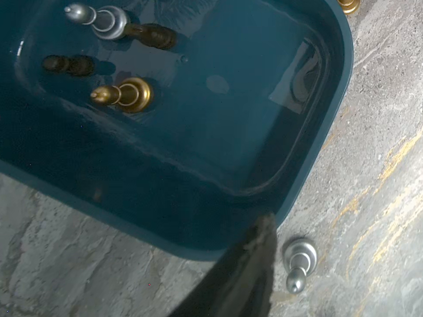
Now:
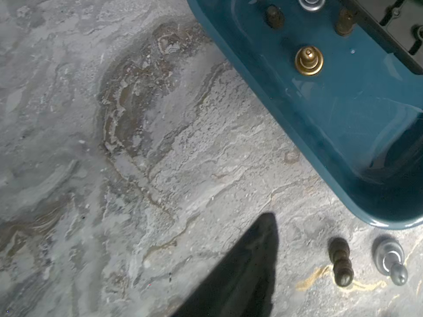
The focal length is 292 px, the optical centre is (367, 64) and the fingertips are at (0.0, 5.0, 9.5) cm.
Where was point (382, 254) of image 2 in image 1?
[288, 258]
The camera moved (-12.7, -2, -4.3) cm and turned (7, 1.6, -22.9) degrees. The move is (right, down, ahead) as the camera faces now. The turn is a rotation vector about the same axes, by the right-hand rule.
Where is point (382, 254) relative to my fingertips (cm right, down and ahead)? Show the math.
Match in image 1: (288, 258)
Lens distortion: small
With the camera's turn undone = (288, 258) rotated by (-7, -1.6, 22.9) degrees = (188, 262)
Parallax in x = 188 - 382 = -194 px
Pixels from centre = 188 - 367 = -179 px
Depth = (focal length × move right - pixels from centre × move ahead) / parallax = (292 × (-12.7) - (-179) × (-4.3)) / (-194) = (-3708.4 - 769.7) / (-194) = -4478.1 / (-194) = 23.1 cm
Right of the camera ≈ 1.2 cm
Down from the camera ≈ 14.1 cm
Offset = (right, down, depth) - fingertips = (1.2, 14.1, 23.1) - (0.0, 5.0, 9.5) = (1.2, 9.1, 13.6) cm
Is that point where the fingertips would close? no
